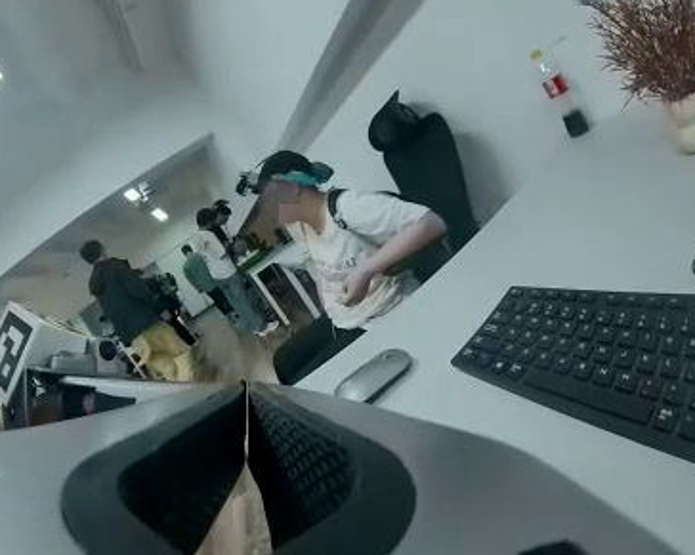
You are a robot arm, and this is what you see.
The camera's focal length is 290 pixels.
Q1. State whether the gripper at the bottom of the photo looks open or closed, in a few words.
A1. It looks closed, or nearly so.

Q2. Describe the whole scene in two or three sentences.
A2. The tilted view shows a bright room with white walls, where a person in a white T-shirt and a dark cap with gear strapped to the head sits by a white desk. On the desk are a black keyboard, a grey computer mouse, a bottle with a red label and a vase of reddish-brown dried stems. Several other people stand in the background on the left, and part of the gripper fills the bottom of the view.

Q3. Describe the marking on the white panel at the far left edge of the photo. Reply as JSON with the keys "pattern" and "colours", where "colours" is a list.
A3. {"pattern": "blocky, square marker-like pattern", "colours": ["black", "white"]}

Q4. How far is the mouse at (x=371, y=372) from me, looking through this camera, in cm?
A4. 37.4 centimeters.

